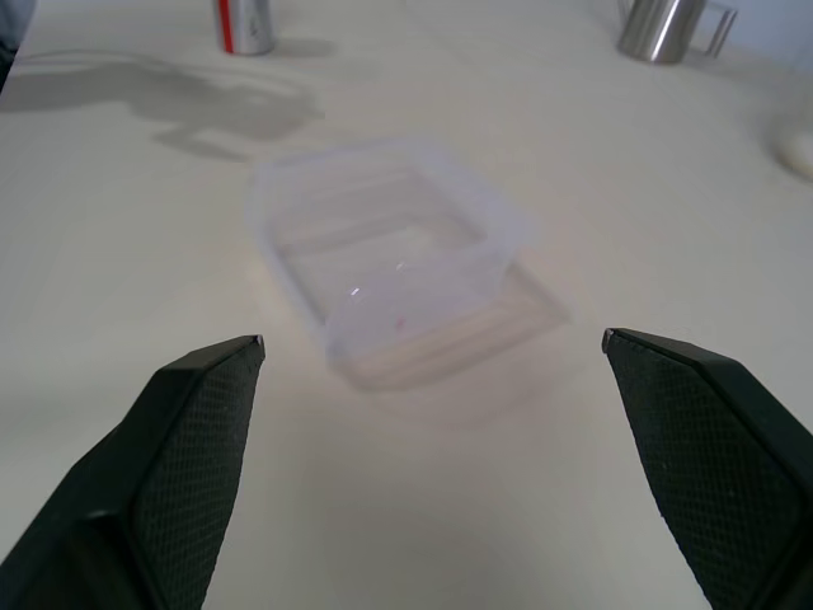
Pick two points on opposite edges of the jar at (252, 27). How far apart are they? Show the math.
Physical span ~ 4.6 cm
Opposite edges: (219, 27), (271, 27)
Apparent span = 271 - 219 = 52 px
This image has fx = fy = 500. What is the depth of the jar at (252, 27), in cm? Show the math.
Distance = focal length * physical span / apparent span = 500 * 4.6 / 52 = 44.2 cm
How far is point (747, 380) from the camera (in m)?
0.07
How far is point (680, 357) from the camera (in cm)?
7.8
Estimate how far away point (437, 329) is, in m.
0.24
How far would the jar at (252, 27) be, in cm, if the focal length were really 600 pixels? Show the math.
Distance = focal length * physical span / apparent span = 600 * 4.6 / 52 = 53.1 cm
